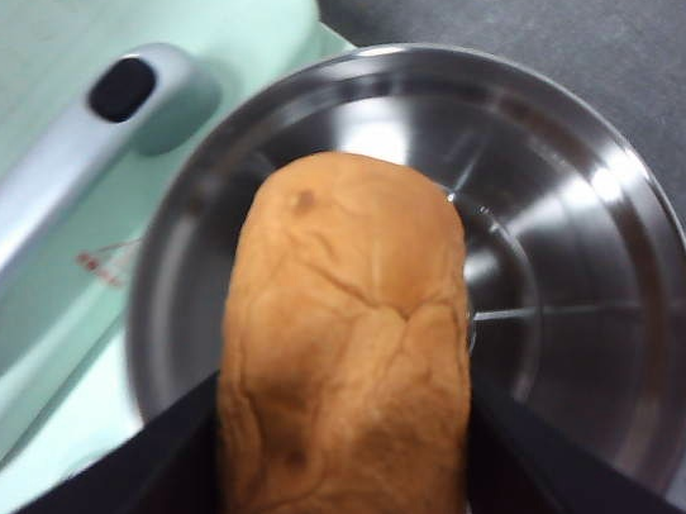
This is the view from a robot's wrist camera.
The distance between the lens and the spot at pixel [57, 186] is 6.7 inches.
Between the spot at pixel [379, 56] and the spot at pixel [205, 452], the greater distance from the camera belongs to the spot at pixel [379, 56].
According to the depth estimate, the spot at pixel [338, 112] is 6.9 inches from the camera.
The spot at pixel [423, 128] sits 7.3 inches from the camera.
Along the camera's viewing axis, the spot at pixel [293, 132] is 6.8 inches out.
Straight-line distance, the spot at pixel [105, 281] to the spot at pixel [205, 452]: 5.1 inches.
